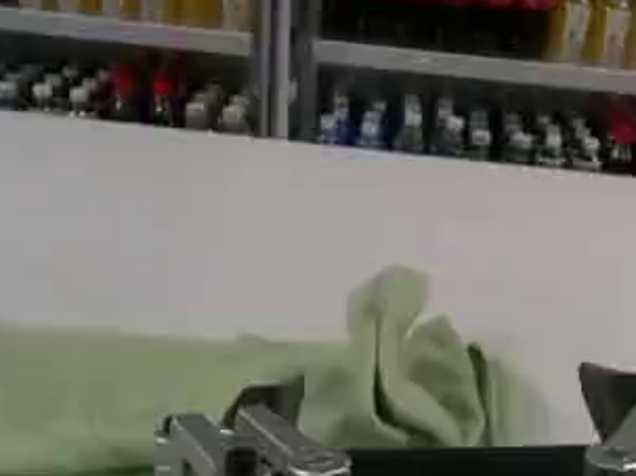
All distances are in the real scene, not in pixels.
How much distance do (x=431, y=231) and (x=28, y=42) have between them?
1.358m

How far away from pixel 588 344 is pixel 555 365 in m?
0.032

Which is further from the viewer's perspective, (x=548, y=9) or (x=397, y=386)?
(x=548, y=9)

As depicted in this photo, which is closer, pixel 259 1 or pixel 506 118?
pixel 259 1

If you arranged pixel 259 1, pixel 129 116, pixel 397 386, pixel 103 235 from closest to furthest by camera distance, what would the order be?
pixel 397 386
pixel 103 235
pixel 259 1
pixel 129 116

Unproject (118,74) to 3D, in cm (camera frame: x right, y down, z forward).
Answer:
(-37.5, -31.4, 141.1)

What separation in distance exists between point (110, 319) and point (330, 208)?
0.187 metres

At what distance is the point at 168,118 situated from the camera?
1379 millimetres

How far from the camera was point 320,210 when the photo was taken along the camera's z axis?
20.01 inches

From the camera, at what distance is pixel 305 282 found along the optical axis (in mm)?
422

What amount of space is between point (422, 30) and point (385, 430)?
1.097m

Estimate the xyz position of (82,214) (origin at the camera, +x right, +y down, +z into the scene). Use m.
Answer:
(-0.151, -0.015, 0.487)

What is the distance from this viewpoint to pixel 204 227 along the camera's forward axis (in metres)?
0.476

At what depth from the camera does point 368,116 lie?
1.393 m

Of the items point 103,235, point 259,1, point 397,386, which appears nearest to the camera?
point 397,386

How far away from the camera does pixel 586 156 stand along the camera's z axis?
4.247 feet

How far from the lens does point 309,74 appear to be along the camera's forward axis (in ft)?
4.263

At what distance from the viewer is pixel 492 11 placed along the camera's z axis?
1239 mm

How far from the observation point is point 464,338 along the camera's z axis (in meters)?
0.376

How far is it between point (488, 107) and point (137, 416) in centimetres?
129.5

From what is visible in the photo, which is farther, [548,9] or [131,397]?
[548,9]

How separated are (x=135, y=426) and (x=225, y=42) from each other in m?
1.066

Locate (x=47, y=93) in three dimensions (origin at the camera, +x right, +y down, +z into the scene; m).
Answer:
(-0.500, -0.272, 1.402)
